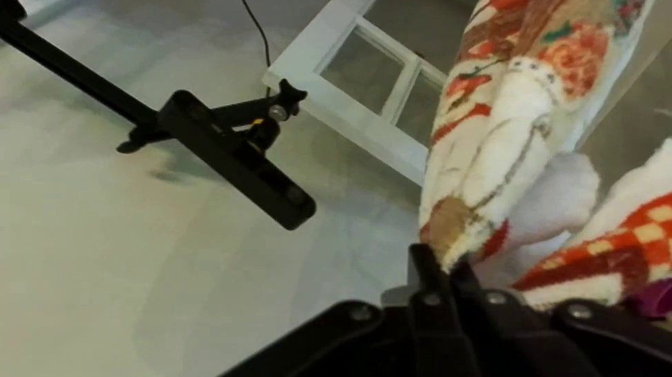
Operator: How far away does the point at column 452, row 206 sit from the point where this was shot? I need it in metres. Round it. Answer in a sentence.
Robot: The point at column 452, row 206 appears at a camera distance of 0.15 metres.
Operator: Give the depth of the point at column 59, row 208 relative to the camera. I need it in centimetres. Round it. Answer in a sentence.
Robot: In camera coordinates, the point at column 59, row 208 has a depth of 64 centimetres.
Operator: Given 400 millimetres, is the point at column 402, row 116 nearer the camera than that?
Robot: No
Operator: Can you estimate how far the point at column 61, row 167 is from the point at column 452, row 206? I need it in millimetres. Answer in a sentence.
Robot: Measured point to point, the point at column 452, row 206 and the point at column 61, row 167 are 658 millimetres apart.
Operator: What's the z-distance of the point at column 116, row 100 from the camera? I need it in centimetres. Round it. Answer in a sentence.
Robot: From the lens, the point at column 116, row 100 is about 68 centimetres away.
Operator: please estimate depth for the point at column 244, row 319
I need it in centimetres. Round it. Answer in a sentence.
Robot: From where the picture was taken, the point at column 244, row 319 is about 60 centimetres away.
